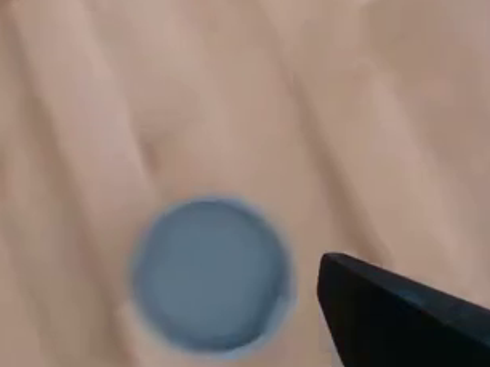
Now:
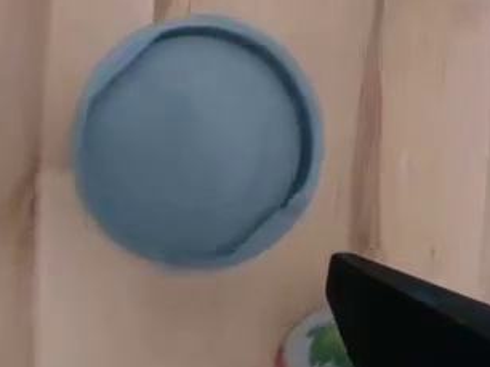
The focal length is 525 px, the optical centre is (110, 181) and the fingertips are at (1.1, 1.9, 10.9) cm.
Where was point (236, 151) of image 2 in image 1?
[239, 266]
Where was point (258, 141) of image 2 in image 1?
[251, 256]
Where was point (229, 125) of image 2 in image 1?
[228, 254]
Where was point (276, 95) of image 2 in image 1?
[249, 229]
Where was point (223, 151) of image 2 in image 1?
[231, 270]
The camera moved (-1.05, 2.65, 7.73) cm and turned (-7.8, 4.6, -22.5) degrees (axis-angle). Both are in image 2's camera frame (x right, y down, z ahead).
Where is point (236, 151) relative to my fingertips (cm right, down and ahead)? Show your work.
Match in image 1: (239, 266)
Lens distortion: small
With the camera's turn undone = (239, 266) rotated by (7.8, -4.6, 22.5) degrees = (167, 228)
Shift in y = 228 − 151 = 77 px
Pixels from centre = 228 − 181 = 47 px
Depth = (focal length × move down − pixels from centre × move ahead) ÷ shift = (525 × 2.65 − 47 × 7.73) ÷ 77 = (1391.25 − 363.31) ÷ 77 = 1027.94 ÷ 77 = 13.3 cm
Right of the camera = (x − centre x) × depth ÷ focal length = (236 − 110) × 13.3 ÷ 525 = 3.2 cm
Down from the camera = (y − centre y) × depth ÷ focal length = (151 − 181) × 13.3 ÷ 525 = -0.8 cm
Offset = (right, down, depth) − fingertips = (3.2, -0.8, 13.3) − (1.1, 1.9, 10.9) = (2.1, -2.7, 2.4) cm
Would closing now pinch that exact spot? no
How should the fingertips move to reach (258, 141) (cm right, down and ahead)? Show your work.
Match in image 1: (251, 256)
Lens distortion: small
With the camera's turn undone = (251, 256) rotated by (7.8, -4.6, 22.5) degrees = (181, 224)
Shift in y = 224 − 141 = 83 px
Pixels from centre = 224 − 181 = 43 px
Depth = (focal length × move down − pixels from centre × move ahead) ÷ shift = (525 × 2.65 − 43 × 7.73) ÷ 83 = (1391.25 − 332.39) ÷ 83 = 1058.86 ÷ 83 = 12.8 cm
Right of the camera = (x − centre x) × depth ÷ focal length = (258 − 110) × 12.8 ÷ 525 = 3.6 cm
Down from the camera = (y − centre y) × depth ÷ focal length = (141 − 181) × 12.8 ÷ 525 = -1.0 cm
Offset = (right, down, depth) − fingertips = (3.6, -1.0, 12.8) − (1.1, 1.9, 10.9) = (2.5, -2.9, 1.9) cm
Would closing now pinch that exact spot? no
